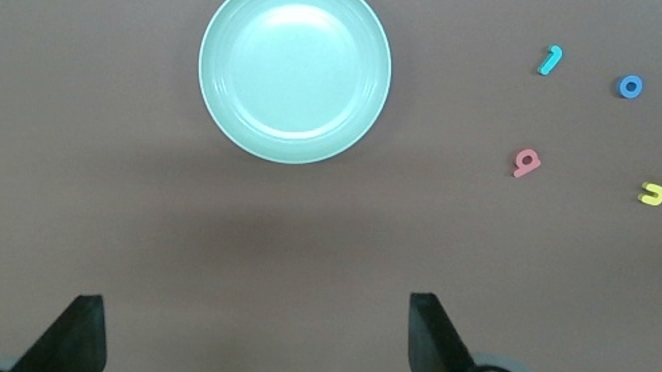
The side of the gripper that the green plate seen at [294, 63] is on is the right.
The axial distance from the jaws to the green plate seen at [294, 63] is 395 mm.
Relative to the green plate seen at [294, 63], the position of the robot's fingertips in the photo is lower.
